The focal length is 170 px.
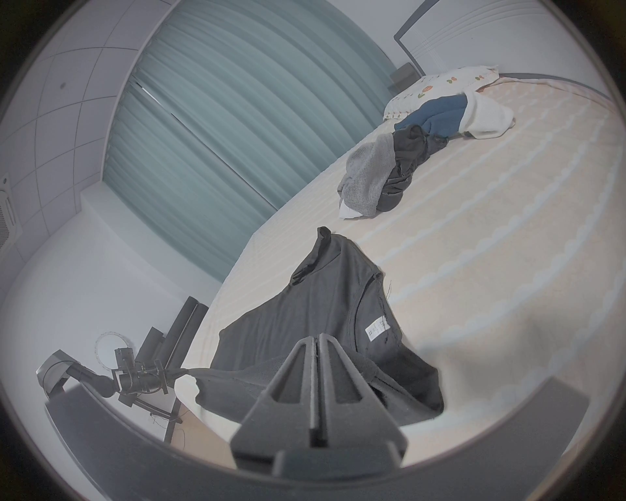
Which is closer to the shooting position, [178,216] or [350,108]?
[350,108]

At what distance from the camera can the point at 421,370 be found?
126mm

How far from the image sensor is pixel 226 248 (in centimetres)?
211.0

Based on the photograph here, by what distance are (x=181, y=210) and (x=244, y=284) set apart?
172.9cm

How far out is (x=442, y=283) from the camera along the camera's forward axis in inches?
6.81

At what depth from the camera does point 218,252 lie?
2.150 metres

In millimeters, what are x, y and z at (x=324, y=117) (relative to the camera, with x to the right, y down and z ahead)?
(100, -1124, 1203)

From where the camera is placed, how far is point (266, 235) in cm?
109.7

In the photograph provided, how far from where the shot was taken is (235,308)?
64.9 centimetres

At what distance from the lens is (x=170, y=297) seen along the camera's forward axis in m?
1.789

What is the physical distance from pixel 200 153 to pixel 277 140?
2.698ft

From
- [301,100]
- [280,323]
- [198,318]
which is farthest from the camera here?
[198,318]

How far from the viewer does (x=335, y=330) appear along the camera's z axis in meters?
0.237

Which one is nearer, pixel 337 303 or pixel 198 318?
pixel 337 303

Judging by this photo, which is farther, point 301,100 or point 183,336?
point 183,336

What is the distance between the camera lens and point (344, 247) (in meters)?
0.340

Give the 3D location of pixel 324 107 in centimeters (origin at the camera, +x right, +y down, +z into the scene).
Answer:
(9.9, -119.4, 115.1)

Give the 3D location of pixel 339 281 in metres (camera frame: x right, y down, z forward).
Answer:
(0.047, 0.054, 0.290)

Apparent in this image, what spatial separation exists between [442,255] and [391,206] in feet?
0.564

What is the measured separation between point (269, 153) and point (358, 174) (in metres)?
1.379

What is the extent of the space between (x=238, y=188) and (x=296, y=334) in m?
1.691

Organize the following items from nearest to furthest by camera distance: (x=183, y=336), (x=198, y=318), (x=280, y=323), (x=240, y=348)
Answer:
1. (x=280, y=323)
2. (x=240, y=348)
3. (x=183, y=336)
4. (x=198, y=318)

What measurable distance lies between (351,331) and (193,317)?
8.062 feet
